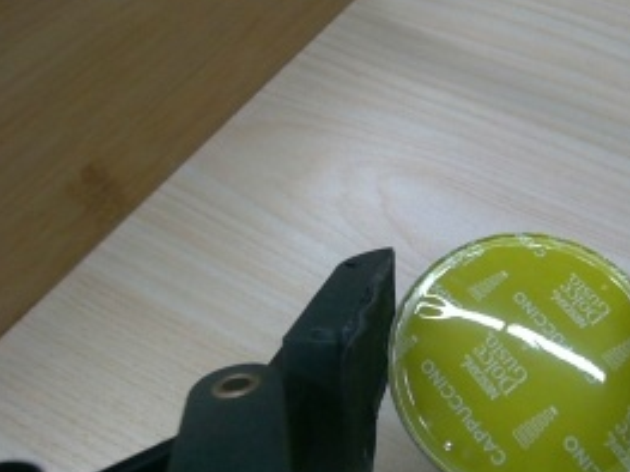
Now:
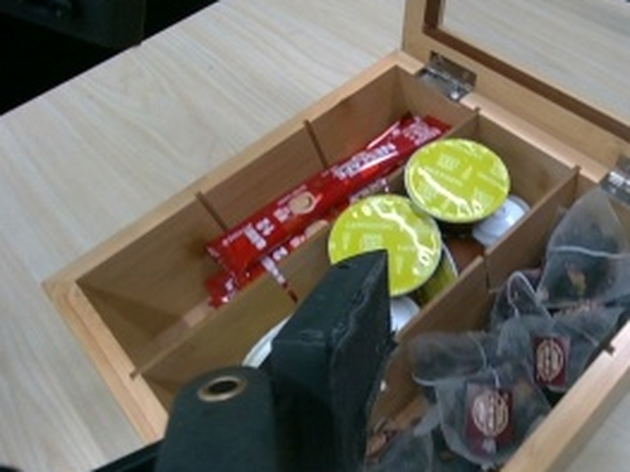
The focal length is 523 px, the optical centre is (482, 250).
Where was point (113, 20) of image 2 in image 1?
moved
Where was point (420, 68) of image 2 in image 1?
out of view
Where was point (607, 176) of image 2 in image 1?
out of view
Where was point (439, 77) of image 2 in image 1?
out of view
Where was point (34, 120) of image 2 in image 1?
out of view
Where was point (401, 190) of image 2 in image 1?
out of view
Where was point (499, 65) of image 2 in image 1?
out of view
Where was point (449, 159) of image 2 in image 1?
out of view
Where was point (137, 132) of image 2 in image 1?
out of view
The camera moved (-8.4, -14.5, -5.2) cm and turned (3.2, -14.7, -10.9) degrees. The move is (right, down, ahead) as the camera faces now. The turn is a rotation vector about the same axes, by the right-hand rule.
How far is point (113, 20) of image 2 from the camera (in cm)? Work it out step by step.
Match in image 1: it moved, so can't triangulate
Depth ≈ 18.0 cm
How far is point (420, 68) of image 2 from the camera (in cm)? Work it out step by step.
Match in image 1: out of view, so can't triangulate
Depth ≈ 31.7 cm
